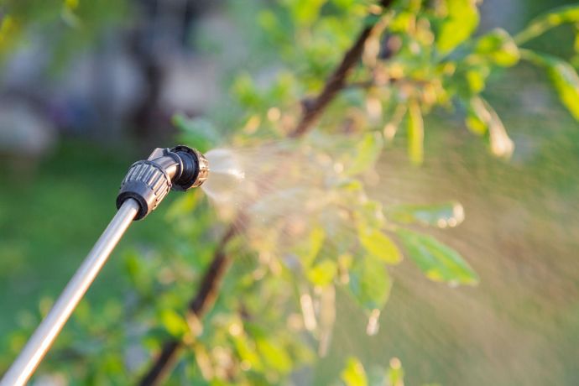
- What's the camera depth reading for the sprayer nozzle near column 162, row 177?
A. 62.0 cm B. 17.0 cm C. 8.9 cm D. 32.4 cm
- A
- Which is the closer of the two, the green leaf near column 436, row 258 or the ribbed plastic grip near column 144, row 186?
A. the green leaf B. the ribbed plastic grip
- B
- Based on this photo, what's the distance between the sprayer nozzle near column 162, row 177 and the green leaf near column 436, row 258?
A. 2.8 cm B. 5.4 cm C. 10.4 cm D. 20.1 cm
- D
- Compare the depth of pixel column 359, row 210 and pixel column 288, row 235; which is closer to the camera?
A. pixel column 359, row 210 B. pixel column 288, row 235
- A
